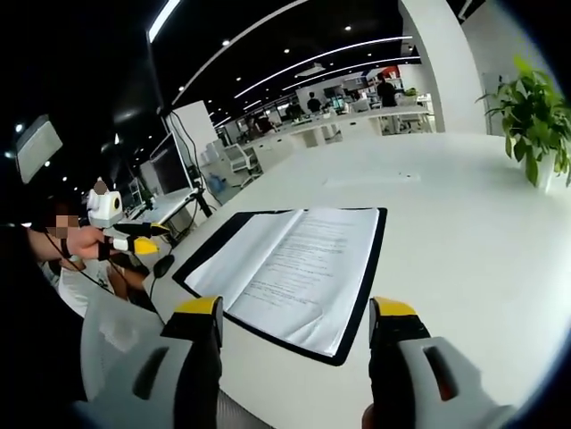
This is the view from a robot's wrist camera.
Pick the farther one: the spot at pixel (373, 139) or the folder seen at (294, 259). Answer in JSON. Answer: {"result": "spot at pixel (373, 139)"}
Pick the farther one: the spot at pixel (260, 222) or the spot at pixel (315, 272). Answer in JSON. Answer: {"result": "spot at pixel (260, 222)"}
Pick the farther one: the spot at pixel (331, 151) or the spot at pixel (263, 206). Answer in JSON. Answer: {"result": "spot at pixel (331, 151)"}
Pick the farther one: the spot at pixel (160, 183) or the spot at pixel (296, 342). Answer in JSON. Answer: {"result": "spot at pixel (160, 183)"}
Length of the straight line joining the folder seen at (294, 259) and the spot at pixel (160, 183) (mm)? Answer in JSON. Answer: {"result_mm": 828}
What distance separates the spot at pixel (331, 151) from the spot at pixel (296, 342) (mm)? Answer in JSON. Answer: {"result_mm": 906}
